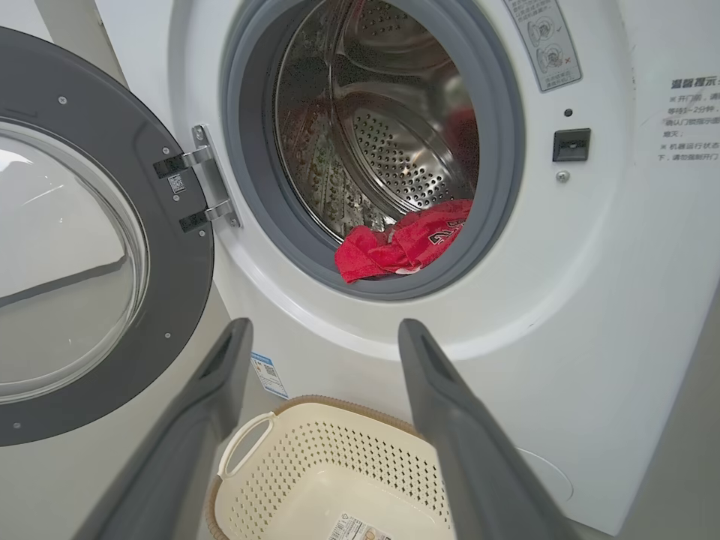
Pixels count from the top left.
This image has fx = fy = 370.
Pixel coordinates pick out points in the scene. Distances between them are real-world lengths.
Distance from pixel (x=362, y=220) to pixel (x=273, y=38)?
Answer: Looks like 37.0 centimeters.
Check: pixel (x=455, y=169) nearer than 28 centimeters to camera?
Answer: No
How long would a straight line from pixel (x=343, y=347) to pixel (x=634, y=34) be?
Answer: It comes to 40.0 centimeters.
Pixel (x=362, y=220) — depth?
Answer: About 68.6 centimeters from the camera.
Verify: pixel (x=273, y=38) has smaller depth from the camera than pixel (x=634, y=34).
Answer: No
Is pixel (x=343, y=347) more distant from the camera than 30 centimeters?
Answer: Yes
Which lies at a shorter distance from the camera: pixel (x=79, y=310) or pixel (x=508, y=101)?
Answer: Pixel (x=508, y=101) is closer.
